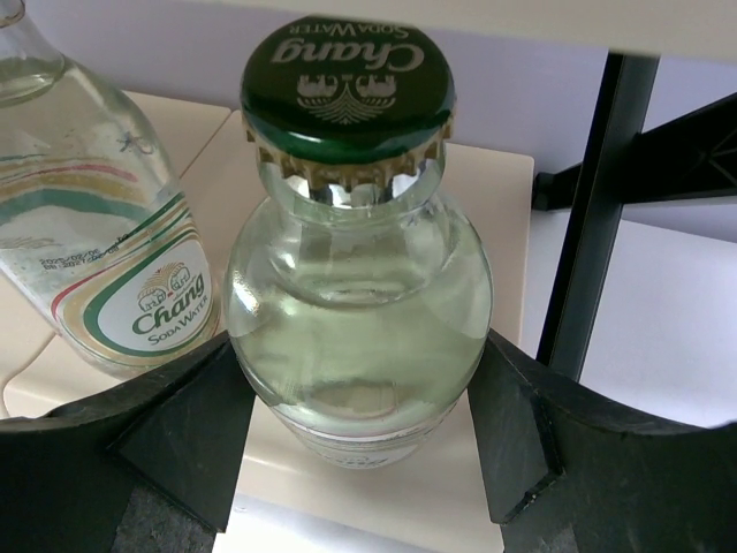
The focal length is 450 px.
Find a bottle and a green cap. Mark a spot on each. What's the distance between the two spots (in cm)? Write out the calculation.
Bottle: pixel (357, 293), depth ≈ 8.5 cm
Green cap: pixel (339, 91), depth ≈ 6.2 cm
Gap in the image plane ≈ 2.9 cm
Depth gap = 8.5 - 6.2 = 2.3 cm
Total distance = √(gap in the image plane² + depth gap²) = √(2.9² + 2.3²) = 3.7 cm
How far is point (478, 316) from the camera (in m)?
0.102
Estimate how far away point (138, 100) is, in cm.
35.8
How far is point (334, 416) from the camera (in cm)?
9.8
